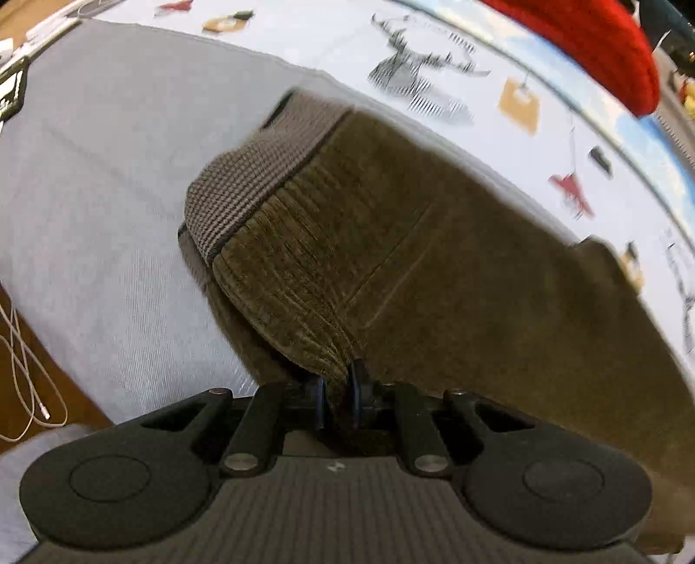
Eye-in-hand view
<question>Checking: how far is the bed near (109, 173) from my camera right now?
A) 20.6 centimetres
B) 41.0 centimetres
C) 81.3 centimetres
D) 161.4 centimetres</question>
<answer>A</answer>
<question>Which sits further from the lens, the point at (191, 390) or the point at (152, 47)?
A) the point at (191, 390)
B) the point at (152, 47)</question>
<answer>B</answer>
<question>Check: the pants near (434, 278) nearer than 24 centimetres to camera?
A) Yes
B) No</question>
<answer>A</answer>
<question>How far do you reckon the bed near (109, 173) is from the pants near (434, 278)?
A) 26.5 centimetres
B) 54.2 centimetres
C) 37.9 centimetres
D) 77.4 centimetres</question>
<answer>A</answer>
